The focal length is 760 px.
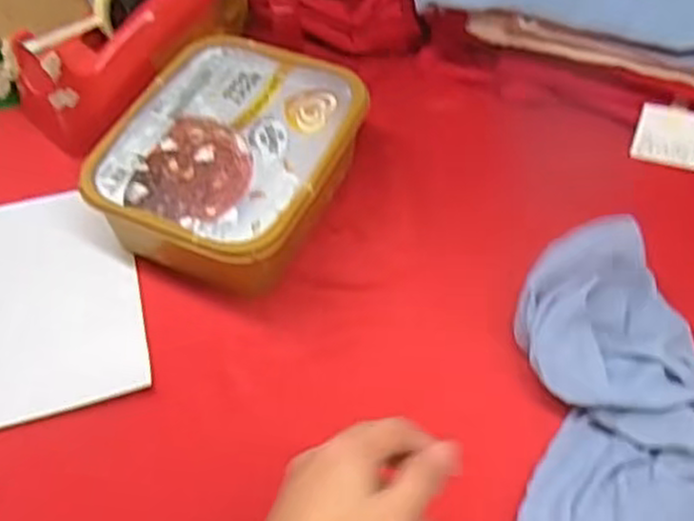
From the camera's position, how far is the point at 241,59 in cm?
62.9

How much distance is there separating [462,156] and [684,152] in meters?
0.18

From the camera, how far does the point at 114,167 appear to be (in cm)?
56.0

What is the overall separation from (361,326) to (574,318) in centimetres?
15.4

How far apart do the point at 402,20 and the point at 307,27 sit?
8.8cm

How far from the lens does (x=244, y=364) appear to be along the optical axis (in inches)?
21.42

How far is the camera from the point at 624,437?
48.5cm

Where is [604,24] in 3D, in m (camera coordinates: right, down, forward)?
(0.191, -0.174, 0.589)

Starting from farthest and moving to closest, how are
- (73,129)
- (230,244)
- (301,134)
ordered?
1. (73,129)
2. (301,134)
3. (230,244)

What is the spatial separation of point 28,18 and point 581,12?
0.47 meters

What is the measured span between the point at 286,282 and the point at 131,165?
0.468 feet

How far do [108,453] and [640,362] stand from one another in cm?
35.9

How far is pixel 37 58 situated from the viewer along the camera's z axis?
0.60 meters

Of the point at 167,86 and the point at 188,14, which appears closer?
the point at 167,86

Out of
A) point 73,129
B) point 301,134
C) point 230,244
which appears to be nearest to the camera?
point 230,244

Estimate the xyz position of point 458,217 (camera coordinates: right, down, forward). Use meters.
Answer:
(0.090, -0.034, 0.631)

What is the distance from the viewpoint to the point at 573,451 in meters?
0.48

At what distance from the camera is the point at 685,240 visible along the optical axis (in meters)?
0.63

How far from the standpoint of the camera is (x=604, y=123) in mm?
662

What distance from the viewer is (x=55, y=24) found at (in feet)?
2.29

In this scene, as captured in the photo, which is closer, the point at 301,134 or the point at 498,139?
the point at 301,134

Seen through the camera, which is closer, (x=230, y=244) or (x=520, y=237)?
(x=230, y=244)

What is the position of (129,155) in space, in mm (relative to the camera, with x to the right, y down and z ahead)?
(-162, -77, 567)
